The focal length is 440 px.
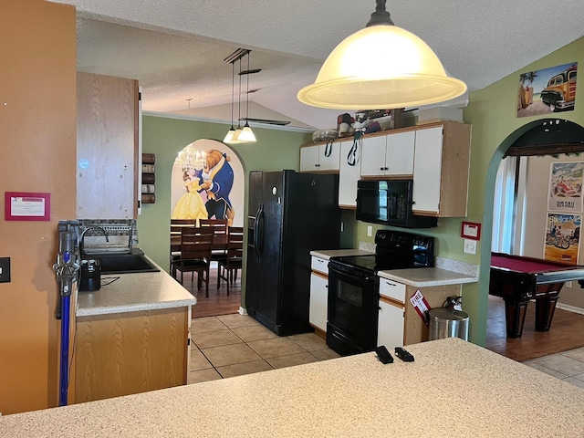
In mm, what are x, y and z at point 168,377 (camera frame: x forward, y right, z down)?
(2490, -694, 889)

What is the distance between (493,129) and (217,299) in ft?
13.3

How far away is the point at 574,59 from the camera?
9.14ft

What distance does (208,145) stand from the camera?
7969 millimetres

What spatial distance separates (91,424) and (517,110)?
320cm

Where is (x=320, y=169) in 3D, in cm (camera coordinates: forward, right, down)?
(502, 33, -56)

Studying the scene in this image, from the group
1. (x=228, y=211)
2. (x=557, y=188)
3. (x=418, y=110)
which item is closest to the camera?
(x=418, y=110)

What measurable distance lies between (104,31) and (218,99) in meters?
4.23

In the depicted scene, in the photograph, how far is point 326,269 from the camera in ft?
14.2

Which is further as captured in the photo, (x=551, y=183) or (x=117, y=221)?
(x=551, y=183)

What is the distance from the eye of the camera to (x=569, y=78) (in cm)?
282

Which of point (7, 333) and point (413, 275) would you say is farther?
point (413, 275)

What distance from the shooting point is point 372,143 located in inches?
163

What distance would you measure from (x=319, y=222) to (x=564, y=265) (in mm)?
2763

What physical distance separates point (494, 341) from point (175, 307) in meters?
3.52

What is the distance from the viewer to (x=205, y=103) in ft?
23.0

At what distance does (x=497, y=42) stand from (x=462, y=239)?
5.08 feet

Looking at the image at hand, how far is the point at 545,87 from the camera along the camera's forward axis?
296cm

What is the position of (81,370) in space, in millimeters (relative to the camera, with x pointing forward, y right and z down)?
(2283, -1083, 782)

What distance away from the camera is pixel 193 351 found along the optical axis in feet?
13.5

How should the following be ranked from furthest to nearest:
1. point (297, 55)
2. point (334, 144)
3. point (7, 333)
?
point (334, 144) > point (297, 55) > point (7, 333)

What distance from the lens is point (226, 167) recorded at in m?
8.16

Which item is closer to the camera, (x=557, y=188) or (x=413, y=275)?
(x=413, y=275)
